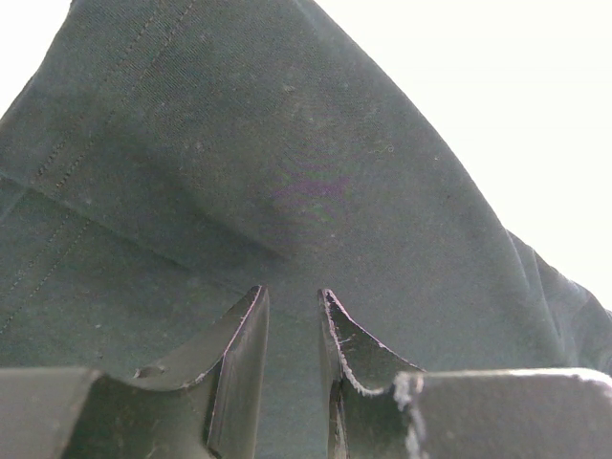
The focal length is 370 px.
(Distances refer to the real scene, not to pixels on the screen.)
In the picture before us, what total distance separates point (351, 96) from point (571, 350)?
273 millimetres

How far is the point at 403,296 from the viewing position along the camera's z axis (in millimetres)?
209

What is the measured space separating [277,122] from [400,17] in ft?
0.242

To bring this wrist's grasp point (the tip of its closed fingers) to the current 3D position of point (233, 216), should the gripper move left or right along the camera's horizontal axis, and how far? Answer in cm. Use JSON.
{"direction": "left", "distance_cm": 2.3}

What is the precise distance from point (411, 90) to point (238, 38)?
0.289 ft

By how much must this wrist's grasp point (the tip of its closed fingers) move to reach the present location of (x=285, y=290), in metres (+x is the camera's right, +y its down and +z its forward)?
(-0.005, 0.003, 0.031)

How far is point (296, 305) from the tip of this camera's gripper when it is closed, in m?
0.040

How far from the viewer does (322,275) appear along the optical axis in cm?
18.2

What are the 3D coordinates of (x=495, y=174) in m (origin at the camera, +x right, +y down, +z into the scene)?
(0.104, -0.033, 0.209)

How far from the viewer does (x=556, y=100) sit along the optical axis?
0.672ft

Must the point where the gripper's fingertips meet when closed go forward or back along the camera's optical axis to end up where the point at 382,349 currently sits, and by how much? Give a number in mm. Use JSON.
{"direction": "back", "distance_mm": 61}

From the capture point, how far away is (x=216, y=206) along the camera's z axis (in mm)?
145

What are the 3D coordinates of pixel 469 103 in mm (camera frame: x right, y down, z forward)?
(78, -64, 184)

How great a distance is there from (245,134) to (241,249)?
0.051 meters

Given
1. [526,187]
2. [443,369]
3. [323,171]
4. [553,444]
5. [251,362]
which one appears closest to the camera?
[553,444]

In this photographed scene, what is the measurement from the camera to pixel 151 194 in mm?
135

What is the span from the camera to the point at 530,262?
0.216 metres

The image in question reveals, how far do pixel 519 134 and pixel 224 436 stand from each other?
20.8cm

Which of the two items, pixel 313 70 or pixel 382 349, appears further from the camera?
pixel 313 70

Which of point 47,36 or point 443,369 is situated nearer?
point 47,36

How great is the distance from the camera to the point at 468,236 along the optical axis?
19.3 centimetres

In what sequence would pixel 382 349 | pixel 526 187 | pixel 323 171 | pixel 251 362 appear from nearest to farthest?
1. pixel 382 349
2. pixel 251 362
3. pixel 323 171
4. pixel 526 187

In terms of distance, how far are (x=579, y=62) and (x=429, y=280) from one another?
144 mm

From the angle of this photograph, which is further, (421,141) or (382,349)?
(421,141)

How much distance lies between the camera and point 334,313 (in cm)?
11.2

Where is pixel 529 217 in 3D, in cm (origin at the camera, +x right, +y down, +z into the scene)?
(13.8, -1.0, 23.5)

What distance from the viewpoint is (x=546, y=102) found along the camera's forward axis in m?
0.203
